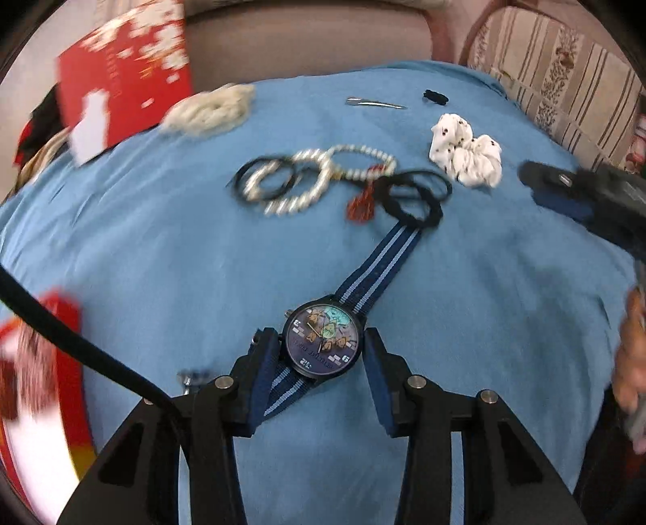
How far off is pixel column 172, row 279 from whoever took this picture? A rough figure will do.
~156 millimeters
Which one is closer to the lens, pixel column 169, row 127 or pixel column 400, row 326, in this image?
pixel column 400, row 326
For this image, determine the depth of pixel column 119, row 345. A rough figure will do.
~130 millimeters
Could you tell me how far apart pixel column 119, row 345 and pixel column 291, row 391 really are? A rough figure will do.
~131 millimeters
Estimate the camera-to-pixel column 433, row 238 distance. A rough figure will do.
~177 millimeters
